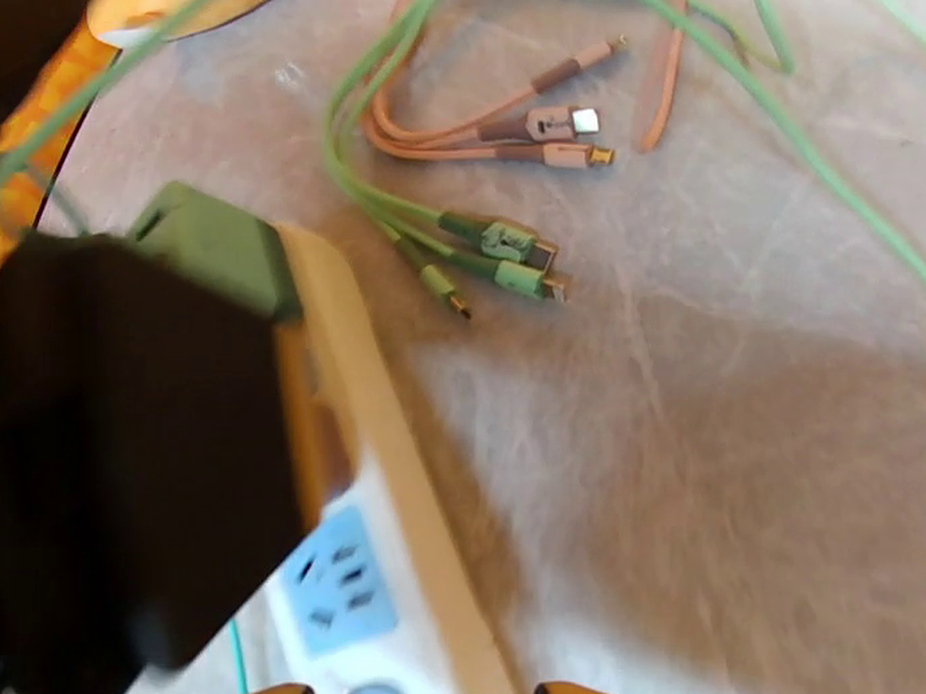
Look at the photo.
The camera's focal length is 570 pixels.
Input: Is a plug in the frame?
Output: Yes
